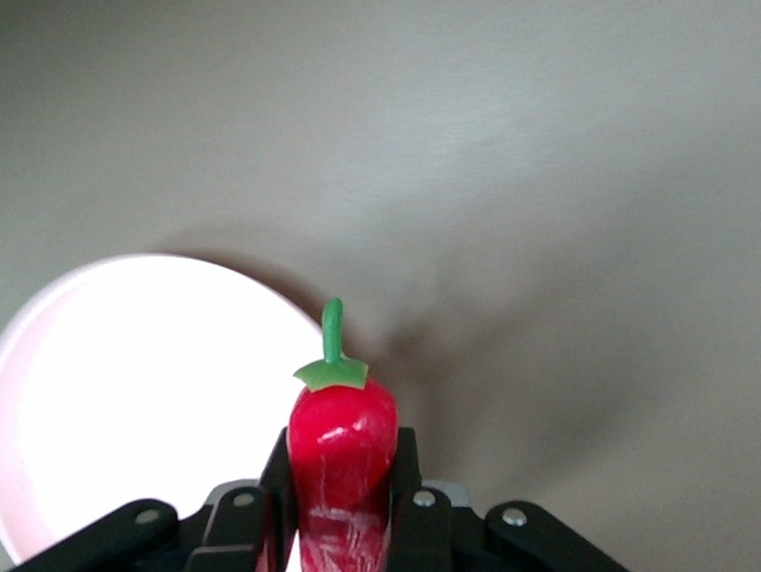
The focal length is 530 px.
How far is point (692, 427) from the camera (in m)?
0.232
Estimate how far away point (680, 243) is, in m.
0.225
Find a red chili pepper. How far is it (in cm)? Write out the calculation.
Position in the image: (341, 437)
Edges: (287, 435), (395, 448)
Apparent span = √((395 − 287)² + (448 − 435)²) = 109 px
True span ≈ 2.8 cm
Depth = focal length × true span ÷ apparent span = 530 × 2.8 ÷ 109 = 13.6 cm
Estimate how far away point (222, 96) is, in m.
0.248
